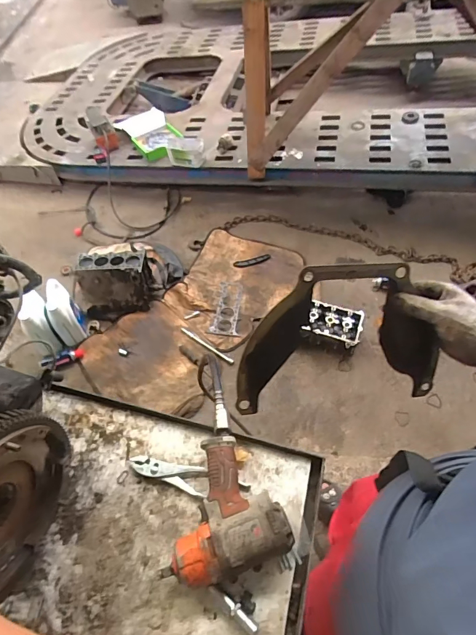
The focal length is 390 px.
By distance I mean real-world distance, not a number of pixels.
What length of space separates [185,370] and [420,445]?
100.9cm

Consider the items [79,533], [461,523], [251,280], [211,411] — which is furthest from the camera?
[251,280]

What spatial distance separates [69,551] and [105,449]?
0.151 meters

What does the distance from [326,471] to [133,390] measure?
0.852 meters

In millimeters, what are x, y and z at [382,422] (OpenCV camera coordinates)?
(587, 427, 1590)

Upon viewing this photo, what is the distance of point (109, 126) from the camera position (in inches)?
94.82

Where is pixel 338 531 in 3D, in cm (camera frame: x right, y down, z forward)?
(27.6, 59.2, 107.1)

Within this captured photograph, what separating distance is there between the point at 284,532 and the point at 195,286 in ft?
5.129

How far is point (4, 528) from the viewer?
0.482 m

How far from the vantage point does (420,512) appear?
1.227 ft

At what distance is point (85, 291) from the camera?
1.874 metres

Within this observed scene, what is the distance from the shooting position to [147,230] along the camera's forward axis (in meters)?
2.279

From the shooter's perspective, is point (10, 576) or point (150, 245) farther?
point (150, 245)

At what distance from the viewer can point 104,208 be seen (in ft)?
7.907

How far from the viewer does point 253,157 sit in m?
2.014

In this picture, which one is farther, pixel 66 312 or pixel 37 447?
pixel 66 312

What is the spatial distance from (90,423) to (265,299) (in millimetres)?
1354

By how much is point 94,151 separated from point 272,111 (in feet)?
3.790

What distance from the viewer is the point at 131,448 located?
2.119 ft

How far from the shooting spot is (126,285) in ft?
6.277

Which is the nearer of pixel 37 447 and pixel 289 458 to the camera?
pixel 37 447

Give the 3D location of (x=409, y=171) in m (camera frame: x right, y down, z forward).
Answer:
(0.866, -0.737, 2.002)

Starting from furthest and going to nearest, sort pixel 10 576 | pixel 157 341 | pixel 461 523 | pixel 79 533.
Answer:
pixel 157 341
pixel 79 533
pixel 10 576
pixel 461 523
